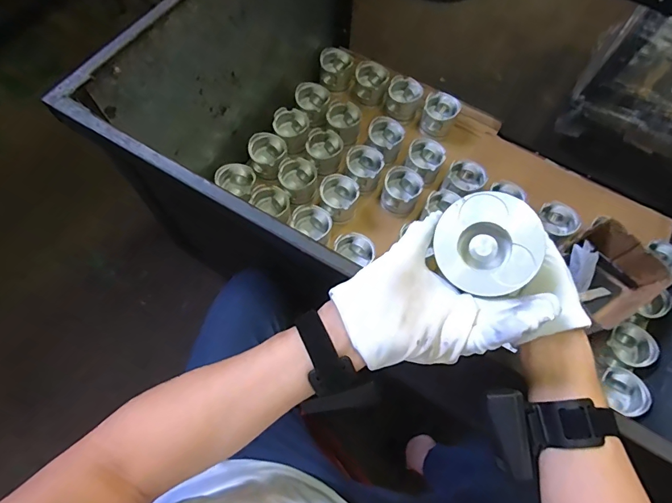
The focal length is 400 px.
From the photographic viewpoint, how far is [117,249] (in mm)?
1215

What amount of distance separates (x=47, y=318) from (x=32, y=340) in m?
0.071

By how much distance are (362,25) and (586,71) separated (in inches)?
40.93

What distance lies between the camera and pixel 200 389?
0.310 meters

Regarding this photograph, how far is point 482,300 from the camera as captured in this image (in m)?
0.350

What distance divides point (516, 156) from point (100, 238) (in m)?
1.223

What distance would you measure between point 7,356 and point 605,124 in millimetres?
1855

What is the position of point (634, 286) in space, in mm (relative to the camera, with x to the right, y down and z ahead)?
(633, 74, 858)

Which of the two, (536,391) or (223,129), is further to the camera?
(223,129)

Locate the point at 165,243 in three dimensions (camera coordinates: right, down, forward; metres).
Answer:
(-0.493, -0.024, 1.174)

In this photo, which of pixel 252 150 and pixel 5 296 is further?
pixel 5 296

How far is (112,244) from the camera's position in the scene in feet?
3.984

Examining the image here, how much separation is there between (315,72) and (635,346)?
1.032 metres

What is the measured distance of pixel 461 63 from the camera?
6.222ft

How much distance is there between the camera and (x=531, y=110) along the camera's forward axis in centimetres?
149.5

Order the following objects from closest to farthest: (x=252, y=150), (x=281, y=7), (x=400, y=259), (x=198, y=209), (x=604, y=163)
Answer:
1. (x=400, y=259)
2. (x=281, y=7)
3. (x=252, y=150)
4. (x=198, y=209)
5. (x=604, y=163)

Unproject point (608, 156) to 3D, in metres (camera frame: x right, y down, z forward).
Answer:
(0.834, -0.290, 1.242)

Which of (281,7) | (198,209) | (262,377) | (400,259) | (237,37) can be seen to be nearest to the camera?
(262,377)

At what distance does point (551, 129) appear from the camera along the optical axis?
1.338 metres

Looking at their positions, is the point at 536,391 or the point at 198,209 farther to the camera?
the point at 198,209

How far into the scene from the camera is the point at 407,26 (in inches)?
73.34

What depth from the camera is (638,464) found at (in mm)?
1087

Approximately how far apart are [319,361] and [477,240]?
18.4 cm
